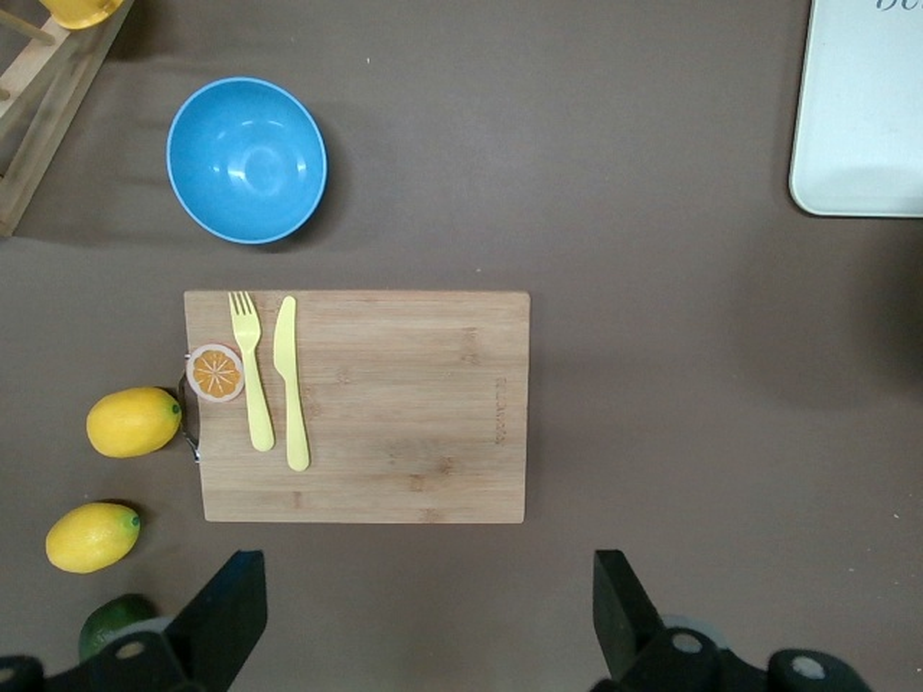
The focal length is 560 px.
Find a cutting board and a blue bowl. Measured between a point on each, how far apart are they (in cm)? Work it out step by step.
Cutting board: pixel (414, 375), depth: about 54.3 cm
Blue bowl: pixel (245, 144), depth: about 50.1 cm
Difference in the image plane: about 25.7 cm
Depth difference = 54.3 - 50.1 = 4.2 cm
Total distance = sqrt(difference in the image plane^2 + depth difference^2) = sqrt(25.7^2 + 4.2^2) = 26.0 cm
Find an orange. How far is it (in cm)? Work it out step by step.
Pixel: (212, 366)
Edges: (214, 343), (214, 401)
Size in pixels = 401 - 343 = 58 px
Physical size: about 5.7 cm
Depth = focal length * physical size / size in pixels = 560 * 5.7 / 58 = 55.0 cm
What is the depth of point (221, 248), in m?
0.53
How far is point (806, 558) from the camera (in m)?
0.59
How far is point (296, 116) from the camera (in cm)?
47.7
